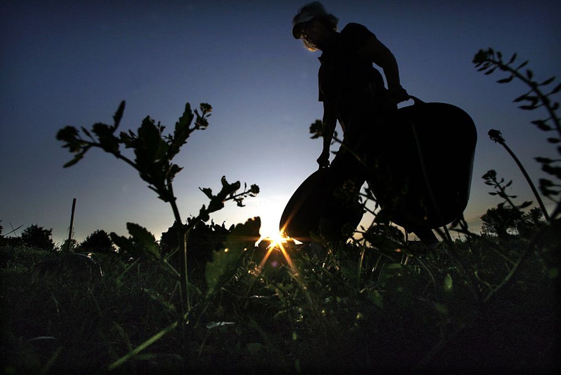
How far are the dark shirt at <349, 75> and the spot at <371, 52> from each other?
0.18 meters.
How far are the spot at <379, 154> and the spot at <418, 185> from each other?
0.21 meters.
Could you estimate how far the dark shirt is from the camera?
2.29 meters.
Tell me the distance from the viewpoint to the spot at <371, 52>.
2.20 meters.
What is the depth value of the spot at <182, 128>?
0.96 meters.
